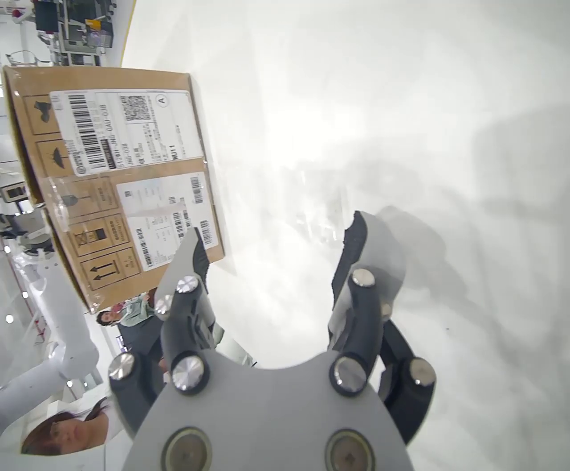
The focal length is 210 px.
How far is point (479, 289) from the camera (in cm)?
8.9
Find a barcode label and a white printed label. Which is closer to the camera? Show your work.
Barcode label: at (139, 231), depth ≈ 23.0 cm
White printed label: at (109, 130), depth ≈ 19.8 cm
Compare the depths: 19.8 < 23.0
Answer: white printed label
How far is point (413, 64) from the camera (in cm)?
8.4
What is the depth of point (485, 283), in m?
0.086
